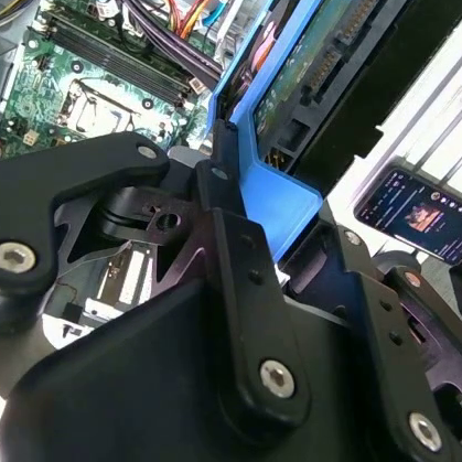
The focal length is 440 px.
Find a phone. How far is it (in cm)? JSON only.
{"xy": [405, 207], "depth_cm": 50.2}
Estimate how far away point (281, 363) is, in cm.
6.8
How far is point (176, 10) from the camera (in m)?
0.33
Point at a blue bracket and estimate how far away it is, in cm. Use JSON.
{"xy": [280, 202], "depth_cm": 12.8}
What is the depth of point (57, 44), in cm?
40.0
